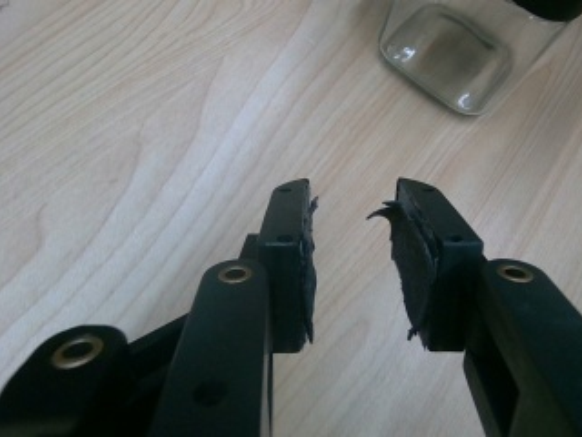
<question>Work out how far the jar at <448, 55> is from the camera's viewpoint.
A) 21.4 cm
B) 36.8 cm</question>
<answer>A) 21.4 cm</answer>
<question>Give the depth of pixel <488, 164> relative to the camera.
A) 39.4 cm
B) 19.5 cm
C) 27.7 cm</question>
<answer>B) 19.5 cm</answer>
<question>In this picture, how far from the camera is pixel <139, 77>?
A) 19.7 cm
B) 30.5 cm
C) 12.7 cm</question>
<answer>A) 19.7 cm</answer>
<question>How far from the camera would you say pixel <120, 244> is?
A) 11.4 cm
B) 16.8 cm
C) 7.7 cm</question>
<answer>B) 16.8 cm</answer>
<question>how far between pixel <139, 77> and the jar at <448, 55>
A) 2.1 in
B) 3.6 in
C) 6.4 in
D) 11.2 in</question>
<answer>C) 6.4 in</answer>
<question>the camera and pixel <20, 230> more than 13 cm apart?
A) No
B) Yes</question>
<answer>B) Yes</answer>
